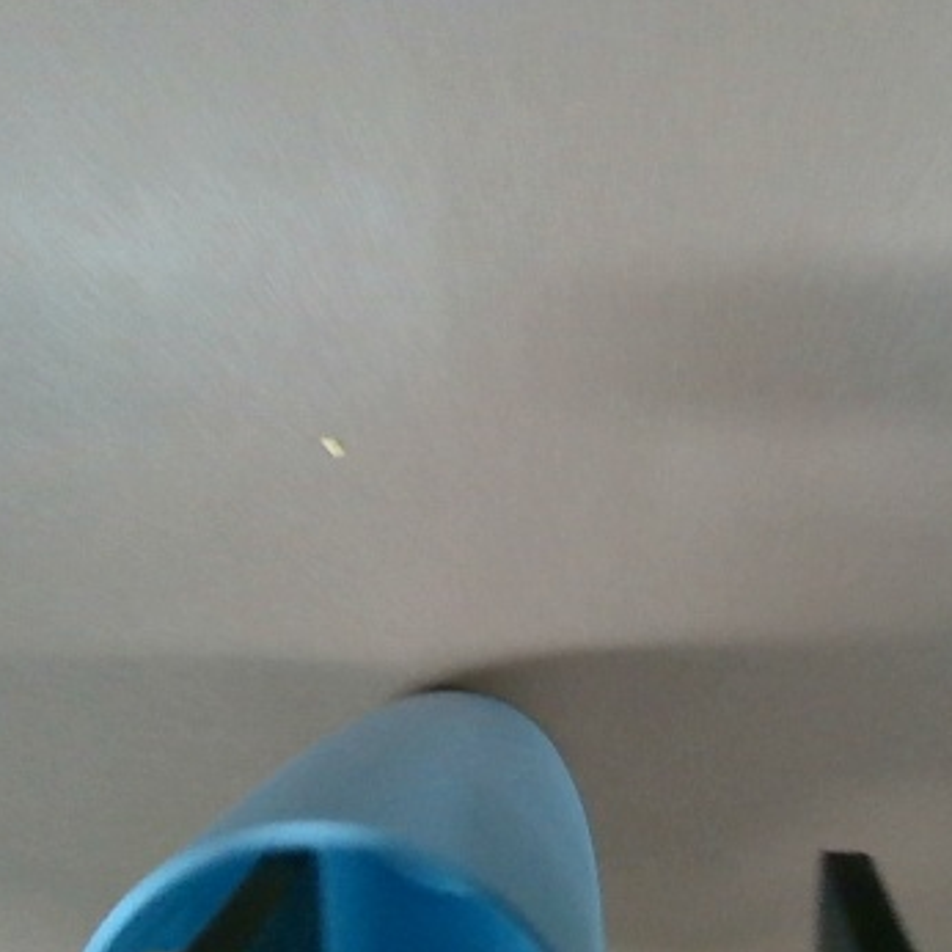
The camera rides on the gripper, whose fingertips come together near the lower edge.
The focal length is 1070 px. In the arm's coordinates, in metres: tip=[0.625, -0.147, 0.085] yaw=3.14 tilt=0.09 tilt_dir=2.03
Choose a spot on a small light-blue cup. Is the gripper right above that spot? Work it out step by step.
Small light-blue cup: pixel (438, 804)
Where the gripper would land: (568, 929)
Gap right in the picture: about -0.021 m
Gap up in the picture: about 0.015 m
Picture right, in the arm's axes = (cos(yaw), sin(yaw)) = (cos(3.14), sin(3.14)) = (-1.000, 0.002)
Picture up, in the arm's axes = (-sin(yaw), cos(yaw)) = (-0.002, -1.000)
Move = gap right * picture right + gap up * picture up = -0.021 * (-1.000, 0.002) + 0.015 * (-0.002, -1.000) = (0.021, -0.015) m
Target = tip + move = (0.625, -0.147) + (0.021, -0.015) = (0.646, -0.162) m
Distance to move = sqrt(0.021^2 + (-0.015)^2) = 0.026 m
Lined up (within 0.02 m)? 0.026 >= 0.02, so no
